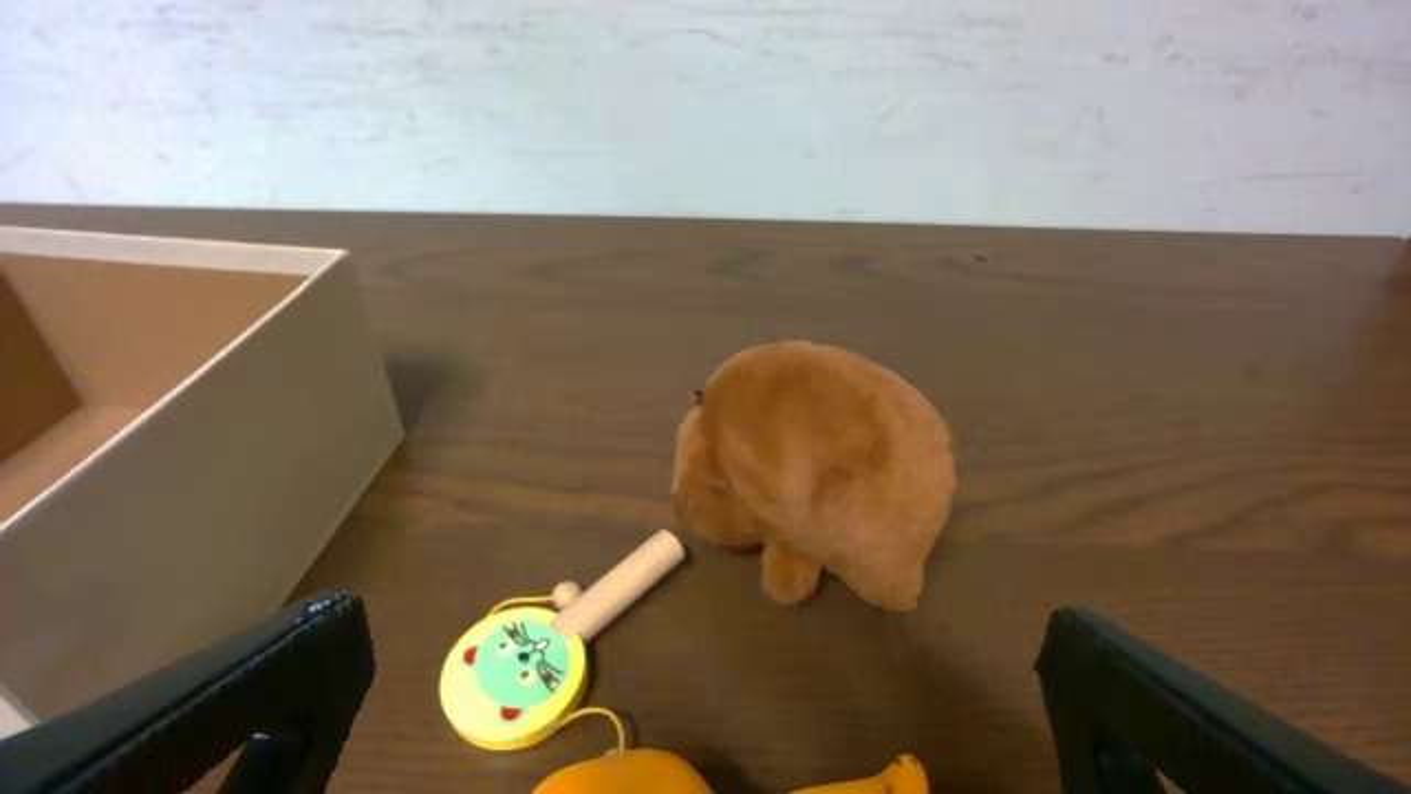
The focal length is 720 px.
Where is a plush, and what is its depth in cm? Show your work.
Position in the image: (816, 462)
Opposite edges: (680, 429), (942, 522)
Size in the image = √((942 − 680)² + (522 − 429)²) = 278 px
Real size ≈ 10.4 cm
Distance = focal length × real size ÷ size in the image = 720 × 10.4 ÷ 278 = 26.9 cm
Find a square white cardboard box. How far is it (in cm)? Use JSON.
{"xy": [203, 428], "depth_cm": 23.4}
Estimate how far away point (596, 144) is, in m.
0.564
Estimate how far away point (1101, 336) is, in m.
0.441
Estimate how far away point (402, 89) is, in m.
0.546
